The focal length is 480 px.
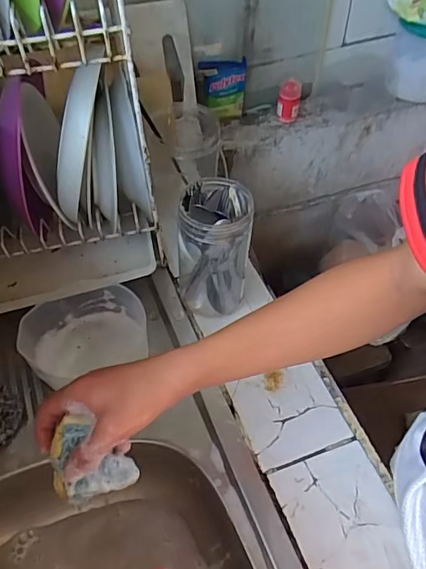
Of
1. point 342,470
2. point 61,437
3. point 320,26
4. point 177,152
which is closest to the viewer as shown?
point 61,437

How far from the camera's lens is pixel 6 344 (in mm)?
621

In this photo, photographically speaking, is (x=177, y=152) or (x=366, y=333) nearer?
(x=366, y=333)

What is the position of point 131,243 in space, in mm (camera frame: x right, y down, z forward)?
(-117, -59, 681)

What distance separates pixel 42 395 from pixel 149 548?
0.749 feet

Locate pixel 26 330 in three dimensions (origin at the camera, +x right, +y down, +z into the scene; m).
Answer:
(-0.227, 0.056, 0.575)

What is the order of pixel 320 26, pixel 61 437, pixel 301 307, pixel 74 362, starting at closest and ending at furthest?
pixel 61 437 → pixel 301 307 → pixel 74 362 → pixel 320 26

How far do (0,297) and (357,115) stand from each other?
2.595 feet

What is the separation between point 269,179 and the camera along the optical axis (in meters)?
1.042

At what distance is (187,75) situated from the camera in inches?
34.07

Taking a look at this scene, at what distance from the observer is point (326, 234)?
48.57 inches

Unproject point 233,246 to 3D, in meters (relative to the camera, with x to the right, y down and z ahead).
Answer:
(0.024, -0.045, 0.566)

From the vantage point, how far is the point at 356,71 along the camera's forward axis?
1018 millimetres

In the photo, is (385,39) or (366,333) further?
(385,39)

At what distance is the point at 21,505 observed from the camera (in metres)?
0.546

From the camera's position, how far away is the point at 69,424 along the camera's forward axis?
383 millimetres

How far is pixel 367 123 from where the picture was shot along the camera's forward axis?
40.62 inches

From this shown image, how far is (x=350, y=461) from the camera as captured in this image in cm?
53.9

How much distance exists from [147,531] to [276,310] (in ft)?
1.151

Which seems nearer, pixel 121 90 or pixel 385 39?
pixel 121 90

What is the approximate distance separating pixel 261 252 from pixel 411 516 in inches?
32.19

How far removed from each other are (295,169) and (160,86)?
1.197 ft

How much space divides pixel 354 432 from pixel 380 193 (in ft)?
1.820
